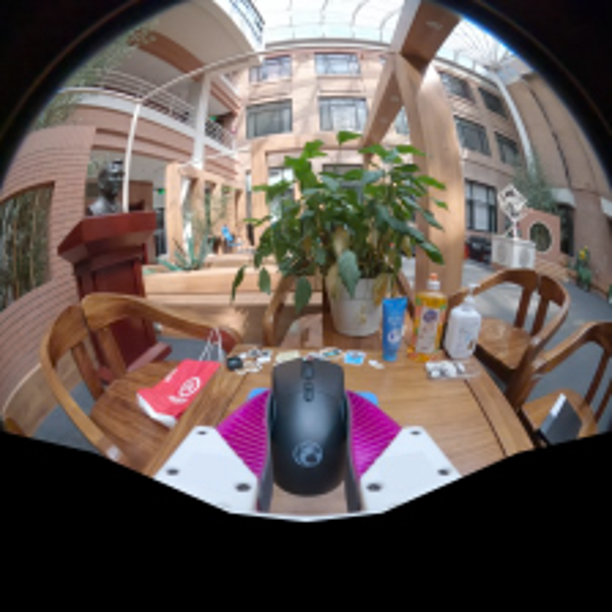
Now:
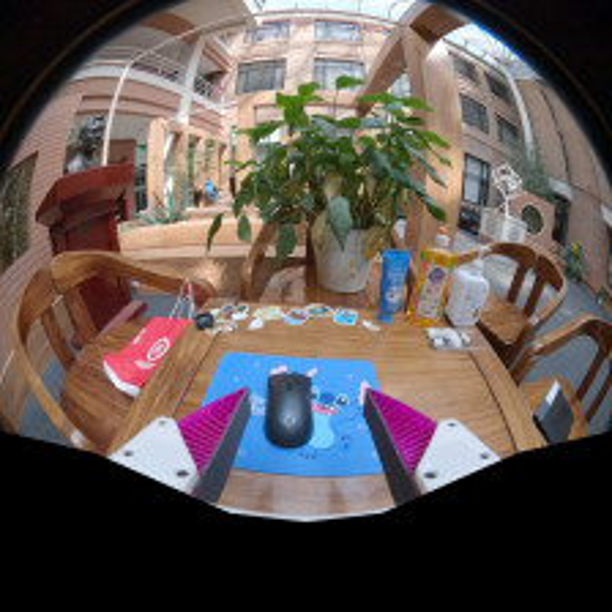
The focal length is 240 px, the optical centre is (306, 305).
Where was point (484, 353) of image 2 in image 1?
[479, 379]
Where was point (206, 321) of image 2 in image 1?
[235, 363]
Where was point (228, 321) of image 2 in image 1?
[254, 363]
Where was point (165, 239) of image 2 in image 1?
[187, 285]
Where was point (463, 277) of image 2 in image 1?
[456, 314]
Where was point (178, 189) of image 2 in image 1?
[198, 236]
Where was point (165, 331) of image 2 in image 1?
[195, 372]
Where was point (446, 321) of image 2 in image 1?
[445, 354]
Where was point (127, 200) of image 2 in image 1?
[146, 244]
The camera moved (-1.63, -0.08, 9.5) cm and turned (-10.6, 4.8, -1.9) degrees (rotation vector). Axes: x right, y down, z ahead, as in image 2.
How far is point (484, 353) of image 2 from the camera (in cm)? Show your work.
Match in image 1: (479, 379)
Lens distortion: too large to triangulate
Depth by eye: about 39.9 cm
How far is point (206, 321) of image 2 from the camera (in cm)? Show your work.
Match in image 1: (235, 363)
Lens distortion: too large to triangulate
Depth by eye: about 46.1 cm
